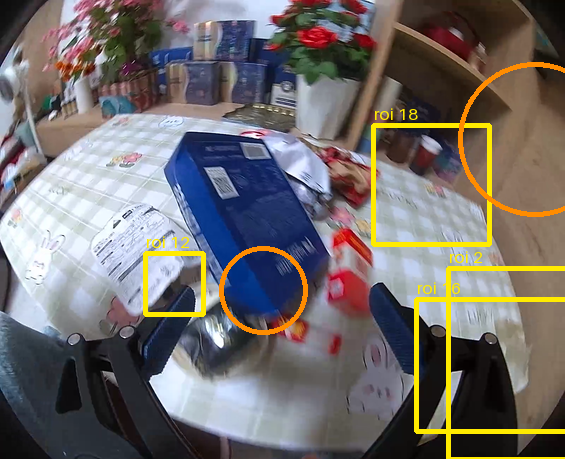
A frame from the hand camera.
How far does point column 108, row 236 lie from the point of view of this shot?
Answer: 22.4 cm
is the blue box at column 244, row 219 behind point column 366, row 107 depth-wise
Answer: No
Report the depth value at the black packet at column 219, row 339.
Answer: 15.6 cm
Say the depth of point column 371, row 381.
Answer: 16.7 cm
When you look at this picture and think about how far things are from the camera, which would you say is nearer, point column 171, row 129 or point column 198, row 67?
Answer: Point column 171, row 129
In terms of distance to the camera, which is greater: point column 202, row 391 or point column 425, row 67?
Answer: Point column 425, row 67
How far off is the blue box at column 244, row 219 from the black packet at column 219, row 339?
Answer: 10.0 cm
